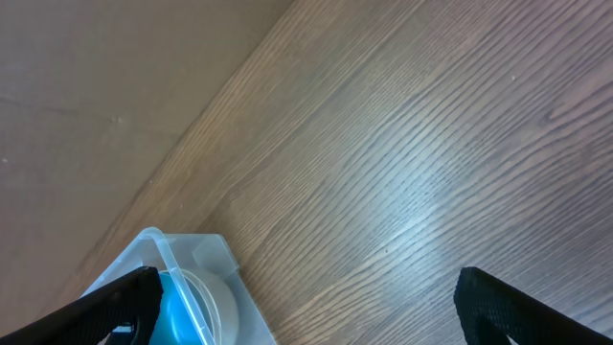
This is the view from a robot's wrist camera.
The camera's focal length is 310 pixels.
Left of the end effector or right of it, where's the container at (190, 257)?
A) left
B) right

A

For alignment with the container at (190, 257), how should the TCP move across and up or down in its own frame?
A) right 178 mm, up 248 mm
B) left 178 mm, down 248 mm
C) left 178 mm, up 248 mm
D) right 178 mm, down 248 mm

B

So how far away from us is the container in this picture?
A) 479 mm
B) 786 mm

A

